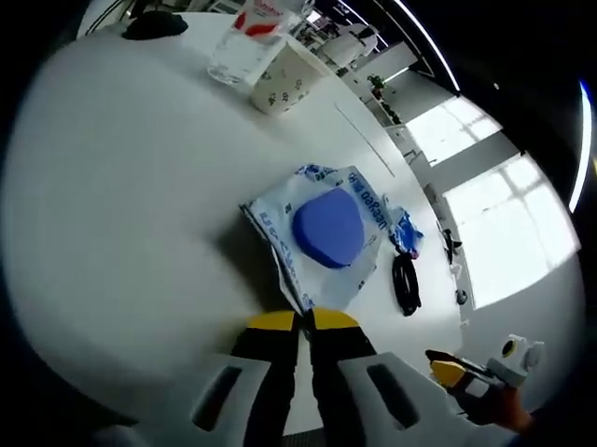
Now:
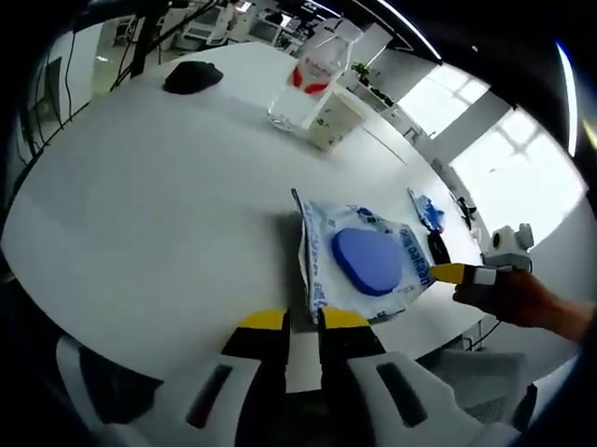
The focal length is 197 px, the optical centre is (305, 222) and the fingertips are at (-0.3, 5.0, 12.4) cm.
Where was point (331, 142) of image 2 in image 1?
[272, 100]
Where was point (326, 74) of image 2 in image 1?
[274, 13]
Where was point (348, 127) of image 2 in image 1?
[294, 79]
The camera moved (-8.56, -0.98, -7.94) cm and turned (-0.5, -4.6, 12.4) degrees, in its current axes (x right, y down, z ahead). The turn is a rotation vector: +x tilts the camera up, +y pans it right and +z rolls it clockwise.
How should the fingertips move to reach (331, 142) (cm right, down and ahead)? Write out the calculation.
Match in image 1: (272, 100)
Lens distortion: too large to triangulate
Depth by eye ≈ 26.3 cm
Right of the camera ≈ 3.8 cm
Down from the camera ≈ -11.4 cm
From the fingertips = (right, down, depth) - fingertips = (3.8, -11.4, 26.3) - (-0.3, 5.0, 12.4) = (4.1, -16.4, 13.9) cm
Between the fingers? no
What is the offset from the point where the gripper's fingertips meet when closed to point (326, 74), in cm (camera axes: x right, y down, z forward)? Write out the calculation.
Match in image 1: (274, 13)
Lens distortion: too large to triangulate
Depth by eye ≈ 18.2 cm
Right of the camera ≈ 2.4 cm
Down from the camera ≈ -17.4 cm
From the fingertips = (right, down, depth) - fingertips = (2.4, -17.4, 18.2) - (-0.3, 5.0, 12.4) = (2.7, -22.4, 5.8) cm
Between the fingers? no
